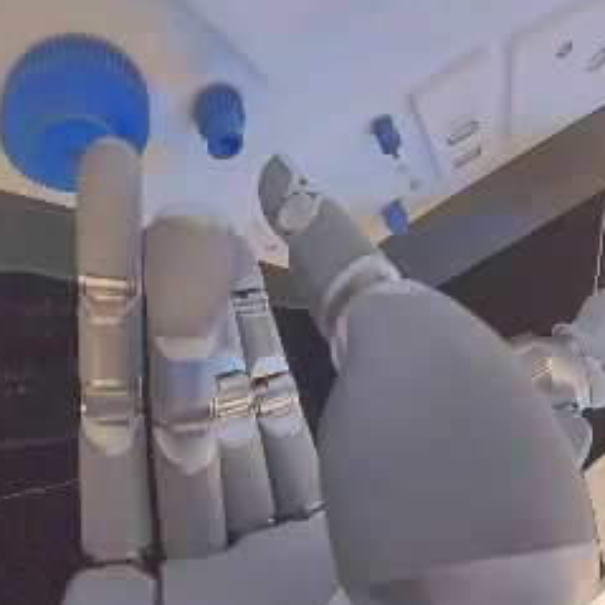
Q: I need to know: is the spot at [67, 254] over 10 in from the camera?
A: No
Q: how far is the blue toothed disc located at [72, 105] from the spot at [44, 487] in real life
I need it in inches. Answer in a sentence.
A: The Euclidean distance from the spot at [44, 487] to the blue toothed disc located at [72, 105] measures 26.5 in.
Q: From where the camera stands, is the spot at [330, 56] or the spot at [77, 34] closer? Answer in a sentence.
A: Of the spot at [330, 56] and the spot at [77, 34], nearest the camera position is the spot at [77, 34].
Q: Tell me the distance from the viewpoint to the small blue knob located at [221, 117]. I need it in inches. Answer in a sentence.
A: Relative to the camera, the small blue knob located at [221, 117] sits at a depth of 5.5 in.
Q: Tell which is farther away: the spot at [370, 94] or the blue toothed disc located at [72, 105]. Answer in a sentence.
A: Measured from the camera, the farther of the spot at [370, 94] and the blue toothed disc located at [72, 105] is the spot at [370, 94].
Q: What depth does the camera see the spot at [44, 487] at in inches? Answer in a sentence.
A: The camera is separated from the spot at [44, 487] by 20.1 in.
Q: Is the spot at [393, 183] less than 6 in away from where the picture was taken?
A: No
Q: Report the depth value at the spot at [241, 180]. I need it in inches. Answer in a sentence.
A: From the lens, the spot at [241, 180] is about 7.9 in away.
